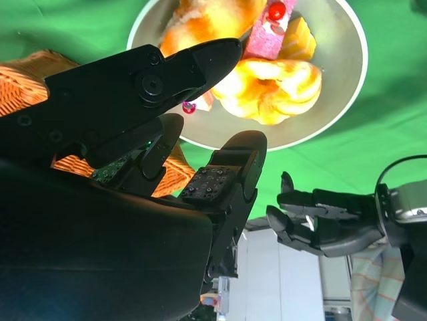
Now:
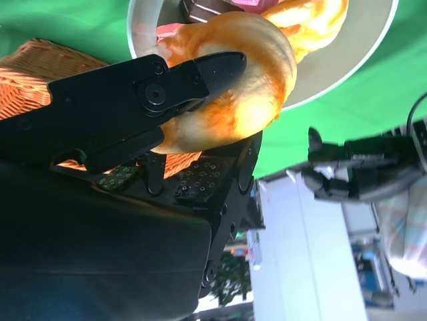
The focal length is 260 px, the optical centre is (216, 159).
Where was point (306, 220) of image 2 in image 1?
[281, 276]
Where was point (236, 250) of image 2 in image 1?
[205, 298]
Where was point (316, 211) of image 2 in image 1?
[293, 268]
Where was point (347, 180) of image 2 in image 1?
[311, 229]
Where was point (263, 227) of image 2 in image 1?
[236, 276]
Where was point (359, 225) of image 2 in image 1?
[334, 291]
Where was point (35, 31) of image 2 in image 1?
[50, 44]
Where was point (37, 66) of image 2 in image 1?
[42, 73]
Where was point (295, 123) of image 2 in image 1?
[275, 171]
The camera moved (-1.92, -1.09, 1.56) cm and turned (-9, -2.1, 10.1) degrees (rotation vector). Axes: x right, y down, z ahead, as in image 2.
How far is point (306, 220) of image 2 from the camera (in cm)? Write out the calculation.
Same point in image 1: (281, 276)
Lens distortion: small
Without the rotation = (281, 276) rotated by (9, 2.1, -10.1) degrees = (303, 218)
Parallax in x = 303 − 306 = -3 px, too small to triangulate
Depth ≈ 215.3 cm
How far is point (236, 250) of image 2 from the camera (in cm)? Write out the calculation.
Same point in image 1: (205, 298)
Lens distortion: small
Without the rotation = (205, 298) rotated by (9, 2.1, -10.1) degrees = (234, 248)
Parallax in x = 234 − 236 = -2 px, too small to triangulate
Depth ≈ 289.5 cm
